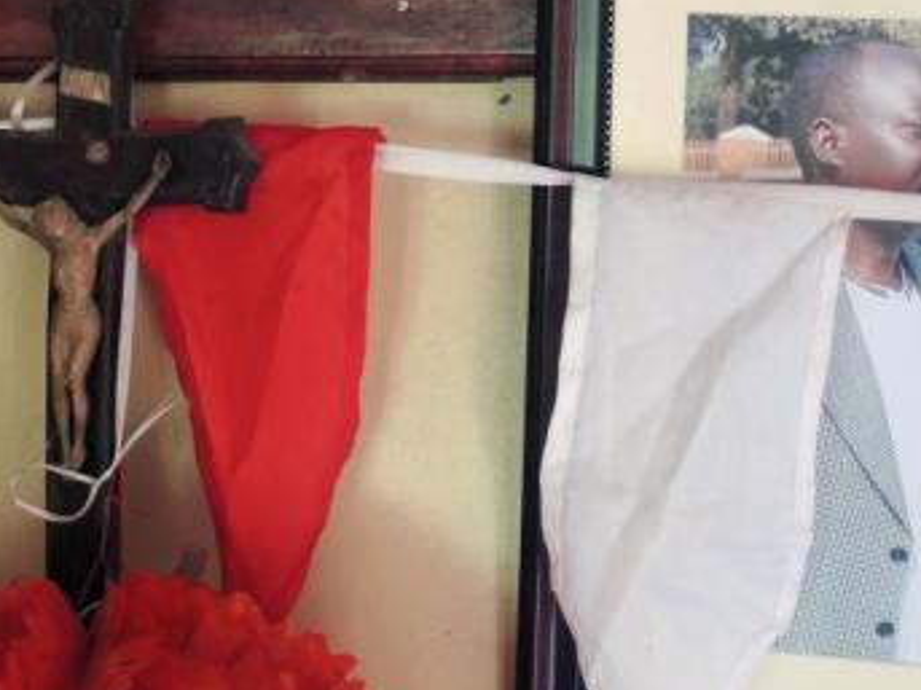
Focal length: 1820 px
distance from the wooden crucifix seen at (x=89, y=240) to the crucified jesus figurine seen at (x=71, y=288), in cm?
3.1 centimeters
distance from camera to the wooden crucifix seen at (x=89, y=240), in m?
1.038 meters
